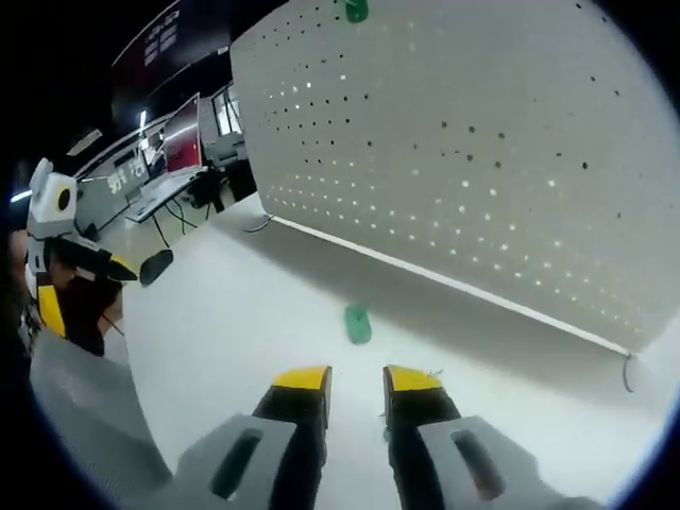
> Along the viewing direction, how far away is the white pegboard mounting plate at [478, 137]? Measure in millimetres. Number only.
144
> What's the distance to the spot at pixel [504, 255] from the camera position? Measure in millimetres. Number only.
189
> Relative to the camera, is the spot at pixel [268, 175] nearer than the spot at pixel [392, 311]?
No.
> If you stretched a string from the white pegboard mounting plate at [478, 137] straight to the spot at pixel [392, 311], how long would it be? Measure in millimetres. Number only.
191
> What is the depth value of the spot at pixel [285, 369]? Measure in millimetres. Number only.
192
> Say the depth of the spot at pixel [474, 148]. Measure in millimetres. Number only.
152
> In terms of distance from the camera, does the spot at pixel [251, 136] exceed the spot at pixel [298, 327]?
Yes.
